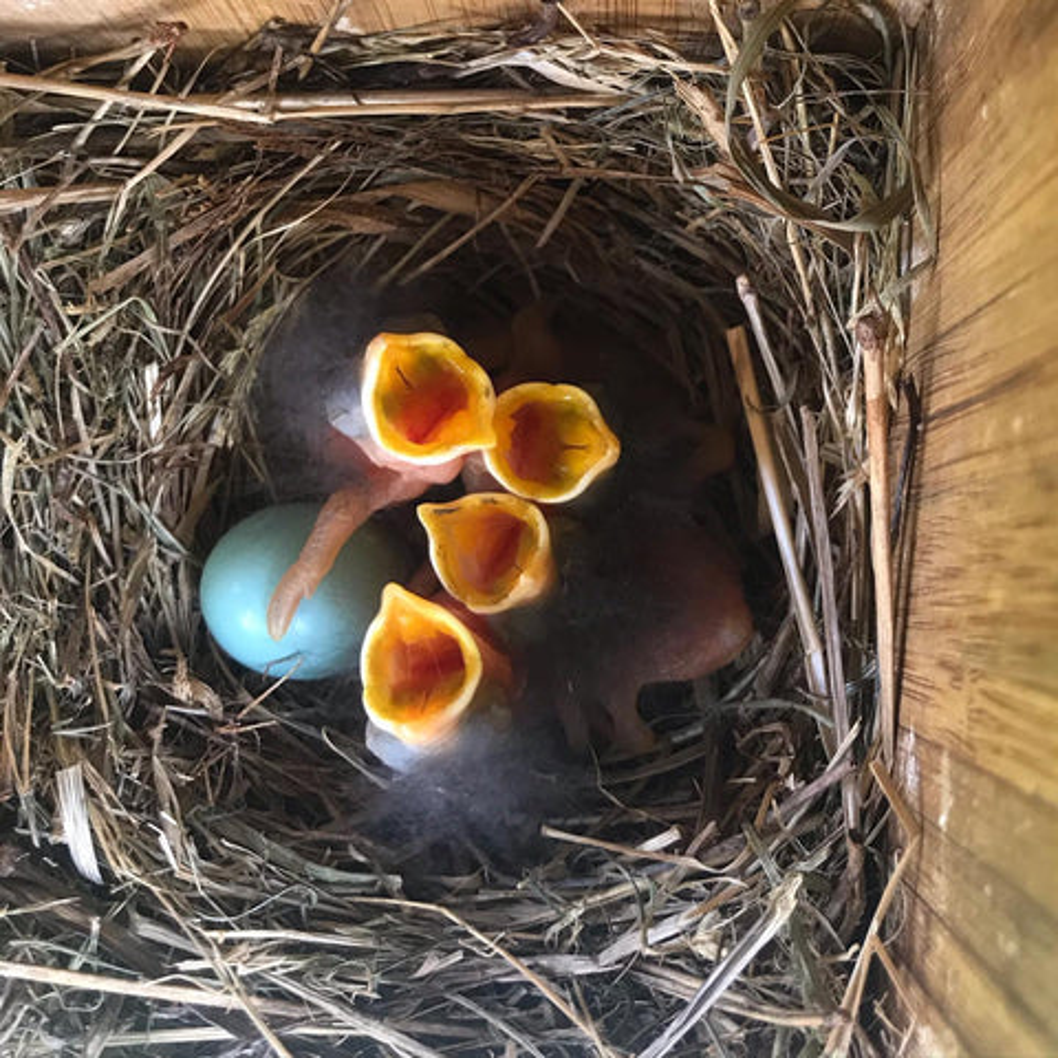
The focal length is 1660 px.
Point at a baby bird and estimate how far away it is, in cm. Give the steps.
Location: (364, 417)
Edges: (281, 638), (426, 289)
Size in pixels = √((426 − 281)² + (638 − 289)²) = 378 px
Real size ≈ 3.7 cm
Distance = focal length × real size / size in pixels = 1660 × 3.7 / 378 = 16.2 cm
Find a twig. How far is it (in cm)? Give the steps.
Location: (880, 516)
Edges: (871, 314), (889, 763)
Size in pixels = √((889 − 871)² + (763 − 314)²) = 449 px
Real size ≈ 4.0 cm
Distance = focal length × real size / size in pixels = 1660 × 4.0 / 449 = 14.8 cm
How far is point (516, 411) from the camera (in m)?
0.164
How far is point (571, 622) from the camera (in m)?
0.172
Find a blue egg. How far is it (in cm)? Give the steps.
Location: (316, 616)
Edges: (201, 600), (406, 574)
Size in pixels = √((406 − 201)² + (600 − 574)²) = 207 px
Real size ≈ 2.1 cm
Distance = focal length × real size / size in pixels = 1660 × 2.1 / 207 = 16.8 cm
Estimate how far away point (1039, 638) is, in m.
0.125
